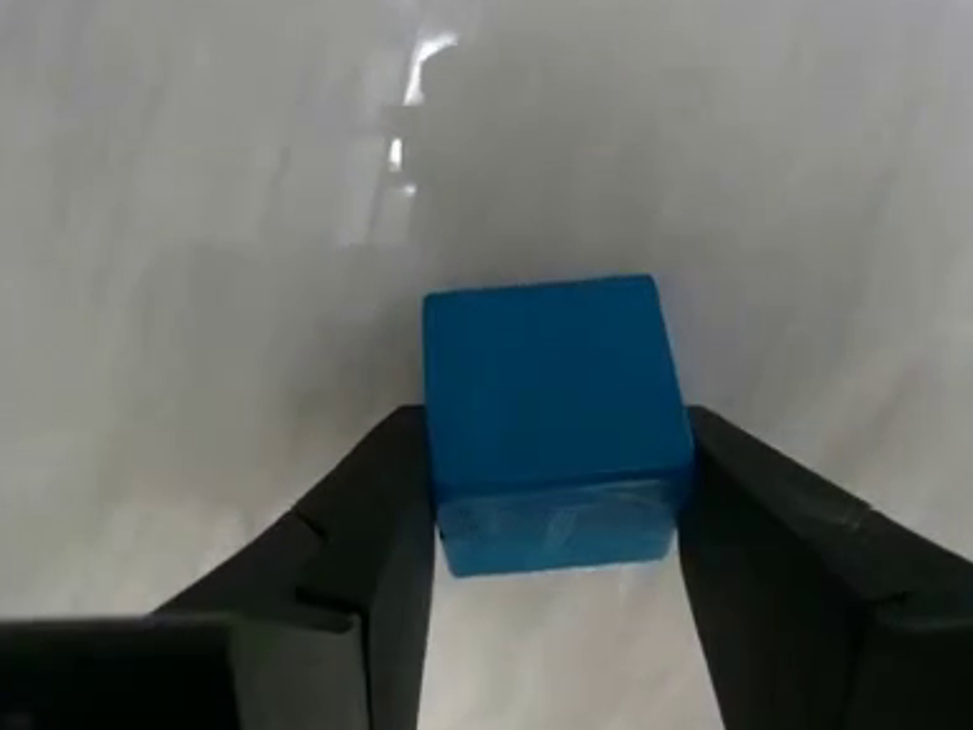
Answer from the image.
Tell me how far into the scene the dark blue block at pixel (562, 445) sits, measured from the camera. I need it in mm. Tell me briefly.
The camera sees the dark blue block at pixel (562, 445) at a depth of 95mm.
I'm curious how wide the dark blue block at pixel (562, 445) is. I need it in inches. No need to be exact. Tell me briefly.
The dark blue block at pixel (562, 445) is roughly 1in across.
